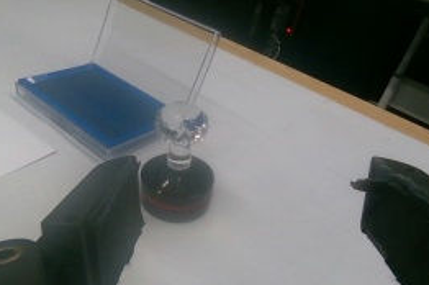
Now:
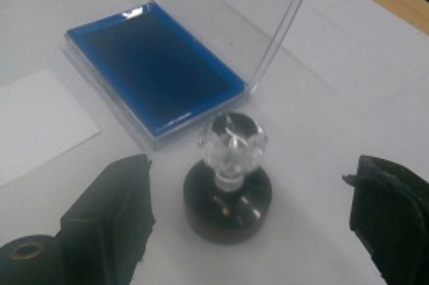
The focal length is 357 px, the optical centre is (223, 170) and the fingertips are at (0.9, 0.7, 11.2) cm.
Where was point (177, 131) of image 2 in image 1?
[127, 146]
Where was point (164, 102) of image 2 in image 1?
[113, 125]
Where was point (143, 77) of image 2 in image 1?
[92, 110]
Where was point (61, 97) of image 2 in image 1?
[14, 128]
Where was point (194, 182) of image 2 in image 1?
[149, 171]
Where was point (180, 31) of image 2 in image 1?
[119, 82]
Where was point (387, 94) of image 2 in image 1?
[288, 123]
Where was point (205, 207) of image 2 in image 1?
[161, 190]
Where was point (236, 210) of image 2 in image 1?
[187, 187]
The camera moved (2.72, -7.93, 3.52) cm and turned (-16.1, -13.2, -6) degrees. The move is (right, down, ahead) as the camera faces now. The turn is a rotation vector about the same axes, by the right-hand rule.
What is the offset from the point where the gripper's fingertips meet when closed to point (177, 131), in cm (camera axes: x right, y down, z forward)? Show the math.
Match in image 1: (127, 146)
Lens distortion: small
With the camera's turn undone = (127, 146) rotated by (16.1, 13.2, 6) degrees = (217, 37)
Disparity in y = 37 − 131 = -94 px
Pixels from centre = 37 − 170 = -133 px
Depth = (focal length × move down − pixels from centre × move ahead) / disparity = (357 × (-7.93) − (-133) × 3.52) / (-94) = (-2831.01 − (-468.16)) / (-94) = -2362.85 / (-94) = 25.1 cm
Right of the camera = (x − centre x) × depth / focal length = (177 − 223) × 25.1 / 357 = -3.2 cm
Down from the camera = (y − centre y) × depth / focal length = (131 − 170) × 25.1 / 357 = -2.7 cm
Offset = (right, down, depth) − fingertips = (-3.2, -2.7, 25.1) − (0.9, 0.7, 11.2) = (-4.1, -3.4, 13.9) cm
Between the fingers? no
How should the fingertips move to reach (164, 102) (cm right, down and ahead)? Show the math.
Match in image 1: (113, 125)
Lens distortion: small
With the camera's turn undone = (113, 125) rotated by (16.1, 13.2, 6) degrees = (204, 13)
Disparity in y = 13 − 102 = -89 px
Pixels from centre = 13 − 170 = -157 px
Depth = (focal length × move down − pixels from centre × move ahead) / disparity = (357 × (-7.93) − (-157) × 3.52) / (-89) = (-2831.01 − (-552.64)) / (-89) = -2278.37 / (-89) = 25.6 cm
Right of the camera = (x − centre x) × depth / focal length = (164 − 223) × 25.6 / 357 = -4.2 cm
Down from the camera = (y − centre y) × depth / focal length = (102 − 170) × 25.6 / 357 = -4.9 cm
Offset = (right, down, depth) − fingertips = (-4.2, -4.9, 25.6) − (0.9, 0.7, 11.2) = (-5.1, -5.6, 14.4) cm
Between the fingers? no
